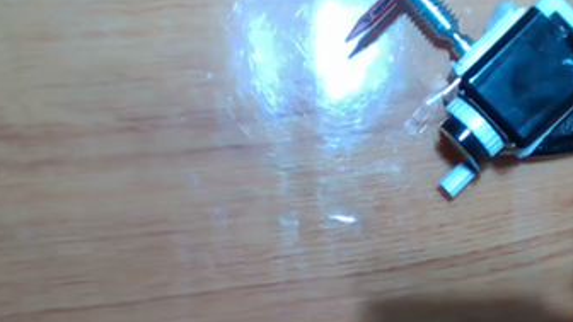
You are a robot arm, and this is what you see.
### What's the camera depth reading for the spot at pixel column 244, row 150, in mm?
434 millimetres.

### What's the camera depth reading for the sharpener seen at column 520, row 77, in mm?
340 millimetres.

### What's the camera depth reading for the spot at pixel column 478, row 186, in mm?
422 millimetres.

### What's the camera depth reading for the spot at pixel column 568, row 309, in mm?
418 millimetres.

